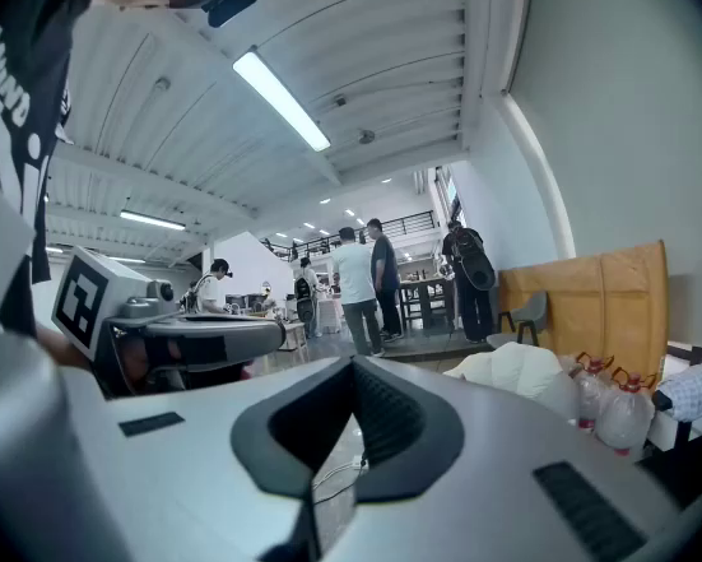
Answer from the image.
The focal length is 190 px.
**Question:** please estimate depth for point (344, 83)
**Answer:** 122 cm.

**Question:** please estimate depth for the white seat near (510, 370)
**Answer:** 91 cm.

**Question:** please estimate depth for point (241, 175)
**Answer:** 230 cm.

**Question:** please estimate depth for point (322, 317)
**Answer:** 389 cm.

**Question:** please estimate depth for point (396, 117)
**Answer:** 171 cm.

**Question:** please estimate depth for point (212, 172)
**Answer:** 206 cm.

